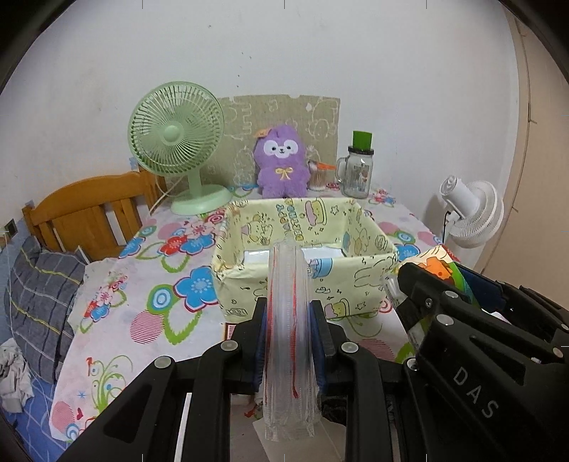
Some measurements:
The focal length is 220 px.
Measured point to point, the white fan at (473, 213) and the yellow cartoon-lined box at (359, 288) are 72.1 cm apart.
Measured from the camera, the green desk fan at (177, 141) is 36.2 cm away.
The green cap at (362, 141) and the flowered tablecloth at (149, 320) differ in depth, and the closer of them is the flowered tablecloth.
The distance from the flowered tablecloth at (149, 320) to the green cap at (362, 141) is 59.3 cm.
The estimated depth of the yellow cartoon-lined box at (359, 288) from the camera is 22.6 cm.
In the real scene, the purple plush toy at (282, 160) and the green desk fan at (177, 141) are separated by 26.4 cm, point to point.
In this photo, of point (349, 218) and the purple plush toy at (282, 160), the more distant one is the purple plush toy at (282, 160).
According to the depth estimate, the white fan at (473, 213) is 57.9 cm from the camera.
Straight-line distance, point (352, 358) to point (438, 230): 107.1 cm.
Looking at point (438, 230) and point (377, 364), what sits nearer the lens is point (377, 364).
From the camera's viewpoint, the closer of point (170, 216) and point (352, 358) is point (352, 358).
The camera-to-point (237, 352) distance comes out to 7.1 cm.
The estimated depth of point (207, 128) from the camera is 37.8 cm.
